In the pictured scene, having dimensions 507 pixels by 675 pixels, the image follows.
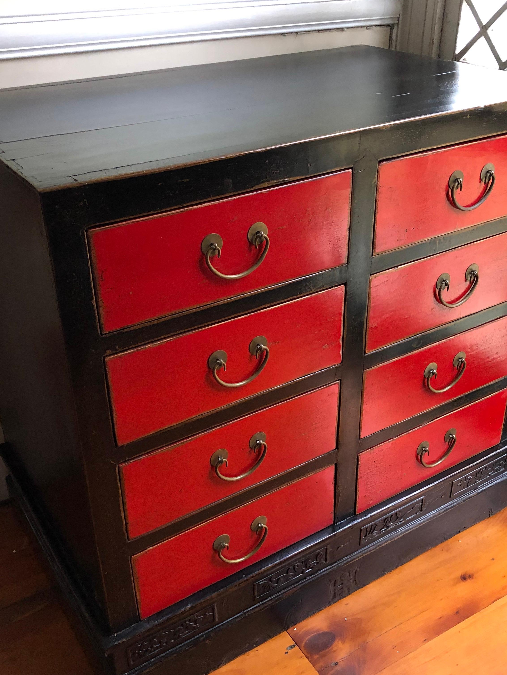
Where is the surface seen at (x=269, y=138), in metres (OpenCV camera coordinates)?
(0.02, -0.25, 0.87)

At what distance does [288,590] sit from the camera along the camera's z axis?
1.19m

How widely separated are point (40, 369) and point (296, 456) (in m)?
0.41

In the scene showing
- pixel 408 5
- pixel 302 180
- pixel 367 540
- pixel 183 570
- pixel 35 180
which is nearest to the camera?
pixel 35 180

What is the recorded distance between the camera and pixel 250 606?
1163 mm

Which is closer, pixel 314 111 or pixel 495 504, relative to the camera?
pixel 314 111

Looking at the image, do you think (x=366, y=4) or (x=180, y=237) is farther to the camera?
(x=366, y=4)

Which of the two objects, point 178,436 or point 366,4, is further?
point 366,4

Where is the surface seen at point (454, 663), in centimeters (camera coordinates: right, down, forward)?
(35, 56, 119)

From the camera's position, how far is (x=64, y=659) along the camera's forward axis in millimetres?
1193

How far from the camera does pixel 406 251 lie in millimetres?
1040

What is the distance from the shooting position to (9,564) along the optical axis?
1379 millimetres

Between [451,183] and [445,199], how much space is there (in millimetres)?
25

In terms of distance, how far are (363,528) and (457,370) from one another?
33 cm

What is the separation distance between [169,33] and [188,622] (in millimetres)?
1031

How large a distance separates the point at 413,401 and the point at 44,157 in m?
0.73

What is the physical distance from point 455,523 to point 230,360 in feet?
2.44

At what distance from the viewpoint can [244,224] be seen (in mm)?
860

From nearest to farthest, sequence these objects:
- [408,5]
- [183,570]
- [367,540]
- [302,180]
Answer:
1. [302,180]
2. [183,570]
3. [367,540]
4. [408,5]

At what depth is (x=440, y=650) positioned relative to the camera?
1.21 meters

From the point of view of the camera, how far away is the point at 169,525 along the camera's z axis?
100 centimetres

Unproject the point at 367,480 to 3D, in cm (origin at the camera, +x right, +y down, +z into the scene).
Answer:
(20, 25, 122)

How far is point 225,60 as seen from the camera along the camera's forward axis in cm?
137
